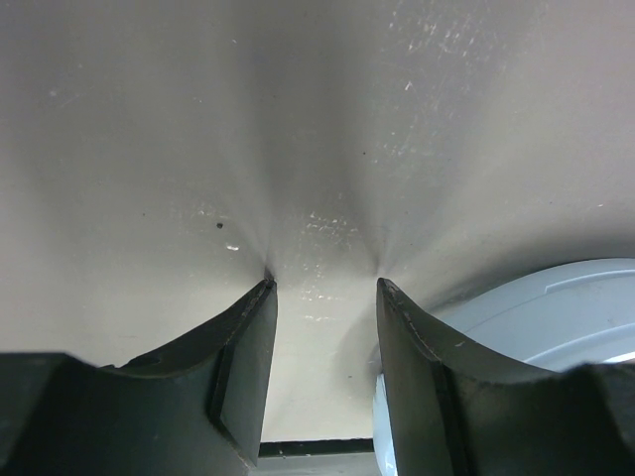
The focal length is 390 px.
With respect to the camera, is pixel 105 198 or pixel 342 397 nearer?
pixel 105 198

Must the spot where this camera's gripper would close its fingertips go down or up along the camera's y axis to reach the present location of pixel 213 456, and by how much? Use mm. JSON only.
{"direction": "down", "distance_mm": 23}

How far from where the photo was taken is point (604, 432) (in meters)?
0.032

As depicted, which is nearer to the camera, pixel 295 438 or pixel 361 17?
pixel 361 17

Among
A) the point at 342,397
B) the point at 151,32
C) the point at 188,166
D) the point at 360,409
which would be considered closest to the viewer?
the point at 151,32

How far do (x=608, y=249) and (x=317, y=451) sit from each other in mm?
292

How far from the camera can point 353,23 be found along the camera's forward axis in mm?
85

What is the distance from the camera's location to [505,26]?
89 millimetres

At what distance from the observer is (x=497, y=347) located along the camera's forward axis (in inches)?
5.79

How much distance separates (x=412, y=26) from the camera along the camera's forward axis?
0.086 metres

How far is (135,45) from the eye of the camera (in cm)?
8.3

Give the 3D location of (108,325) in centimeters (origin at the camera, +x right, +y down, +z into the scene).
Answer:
(-8.9, 3.6, 16.0)

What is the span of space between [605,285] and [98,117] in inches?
7.19

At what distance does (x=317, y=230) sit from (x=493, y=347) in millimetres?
82

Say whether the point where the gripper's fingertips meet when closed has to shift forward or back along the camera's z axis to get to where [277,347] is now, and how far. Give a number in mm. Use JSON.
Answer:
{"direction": "forward", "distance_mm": 42}

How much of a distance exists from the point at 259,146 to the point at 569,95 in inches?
3.36

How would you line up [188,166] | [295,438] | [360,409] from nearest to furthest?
1. [188,166]
2. [360,409]
3. [295,438]

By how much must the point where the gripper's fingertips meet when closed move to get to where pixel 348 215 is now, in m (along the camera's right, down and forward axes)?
(0.008, -0.027, -0.020)

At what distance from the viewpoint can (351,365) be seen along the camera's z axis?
0.217m

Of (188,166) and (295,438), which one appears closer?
(188,166)

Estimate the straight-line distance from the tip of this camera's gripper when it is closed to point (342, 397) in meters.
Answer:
0.133

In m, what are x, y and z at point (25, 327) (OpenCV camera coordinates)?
(-0.120, 0.036, 0.154)

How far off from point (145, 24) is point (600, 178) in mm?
142

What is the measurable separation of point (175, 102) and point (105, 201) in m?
0.041

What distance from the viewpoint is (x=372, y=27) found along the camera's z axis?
8.6 centimetres

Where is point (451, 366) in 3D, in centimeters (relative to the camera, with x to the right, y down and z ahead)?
(2.3, 2.2, 6.8)

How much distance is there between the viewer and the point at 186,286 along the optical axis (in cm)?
14.6
